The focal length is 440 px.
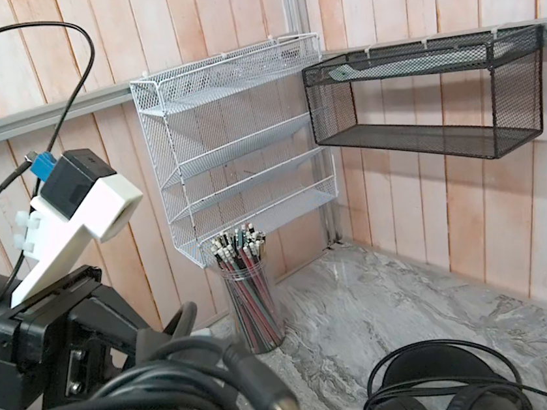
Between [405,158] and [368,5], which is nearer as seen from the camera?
[368,5]

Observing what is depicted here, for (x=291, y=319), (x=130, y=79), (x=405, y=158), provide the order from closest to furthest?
(x=130, y=79) < (x=291, y=319) < (x=405, y=158)

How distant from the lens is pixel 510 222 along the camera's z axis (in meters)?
0.74

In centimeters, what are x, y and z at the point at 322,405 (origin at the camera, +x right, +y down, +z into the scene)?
(6.3, 25.7, 60.8)

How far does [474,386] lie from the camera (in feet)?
1.55

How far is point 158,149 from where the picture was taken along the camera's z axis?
29.96 inches

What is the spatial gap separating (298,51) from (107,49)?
330 mm

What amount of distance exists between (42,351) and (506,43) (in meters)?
0.57

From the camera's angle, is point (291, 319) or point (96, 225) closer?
point (96, 225)

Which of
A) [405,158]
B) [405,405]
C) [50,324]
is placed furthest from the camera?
[405,158]

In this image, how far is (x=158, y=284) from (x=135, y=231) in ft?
0.38

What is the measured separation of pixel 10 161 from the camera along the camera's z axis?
2.162 feet

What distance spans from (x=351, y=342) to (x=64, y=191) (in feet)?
1.88

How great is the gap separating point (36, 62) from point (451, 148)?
24.74 inches

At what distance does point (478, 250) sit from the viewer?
803 millimetres

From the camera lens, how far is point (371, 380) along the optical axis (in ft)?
1.88

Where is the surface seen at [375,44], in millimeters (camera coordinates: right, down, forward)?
(181, -275, 821)

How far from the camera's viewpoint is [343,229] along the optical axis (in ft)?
3.48

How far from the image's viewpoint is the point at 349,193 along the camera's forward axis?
1011 millimetres

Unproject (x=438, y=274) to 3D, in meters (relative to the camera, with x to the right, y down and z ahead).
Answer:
(0.293, 0.118, 0.827)

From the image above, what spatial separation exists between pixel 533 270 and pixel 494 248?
0.209 feet

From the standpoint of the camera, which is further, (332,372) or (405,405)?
(332,372)

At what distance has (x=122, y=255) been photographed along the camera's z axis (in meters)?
0.79
